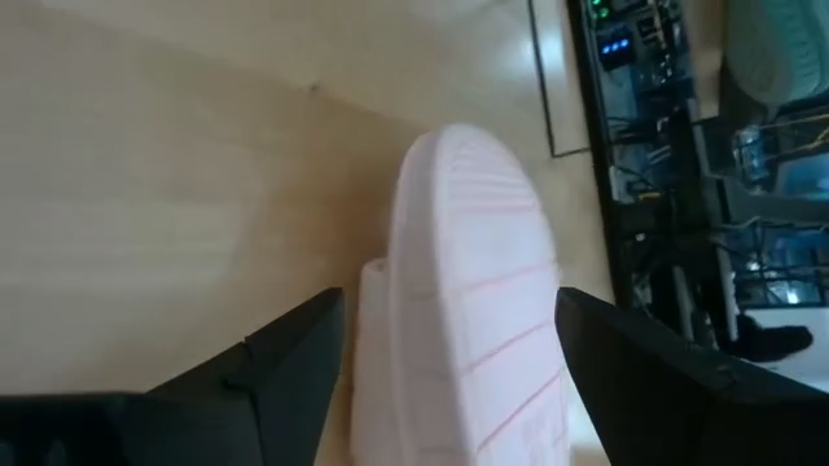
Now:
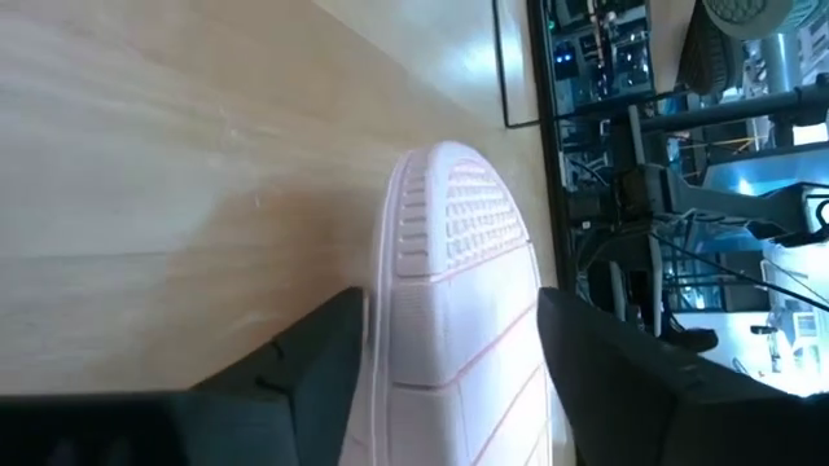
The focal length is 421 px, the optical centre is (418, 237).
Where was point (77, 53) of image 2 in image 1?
[189, 219]
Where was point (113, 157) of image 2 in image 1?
[210, 282]
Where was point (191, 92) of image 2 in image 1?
[254, 224]
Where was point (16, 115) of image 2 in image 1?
[160, 269]
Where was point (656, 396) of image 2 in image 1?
on the gripper
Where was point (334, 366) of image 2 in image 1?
on the gripper
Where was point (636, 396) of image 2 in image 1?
on the gripper
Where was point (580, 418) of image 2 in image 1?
on the gripper
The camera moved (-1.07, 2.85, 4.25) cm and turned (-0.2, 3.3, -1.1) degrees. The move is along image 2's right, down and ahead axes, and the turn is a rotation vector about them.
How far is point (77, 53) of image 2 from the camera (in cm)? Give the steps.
In image 1: (189, 219)
Lens distortion: small
With the camera's turn undone = (189, 219) rotated by (0.2, -3.3, 1.1) degrees = (157, 212)
Parallax in y = 212 - 53 = 159 px
Pixels from centre = 212 - 237 = -25 px
Depth = (focal length × move down - pixels from centre × move ahead) / parallax = (421 × 2.85 - (-25) × 4.25) / 159 = (1199.85 - (-106.25)) / 159 = 1306.1 / 159 = 8.2 cm
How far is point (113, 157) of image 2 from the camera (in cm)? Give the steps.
In image 1: (210, 282)
Lens distortion: small
With the camera's turn undone = (210, 282) rotated by (0.2, -3.3, 1.1) degrees = (178, 278)
Parallax in y = 278 - 157 = 121 px
Pixels from centre = 278 - 237 = 41 px
Depth = (focal length × move down - pixels from centre × move ahead) / parallax = (421 × 2.85 - 41 × 4.25) / 121 = (1199.85 - 174.25) / 121 = 1025.6 / 121 = 8.5 cm
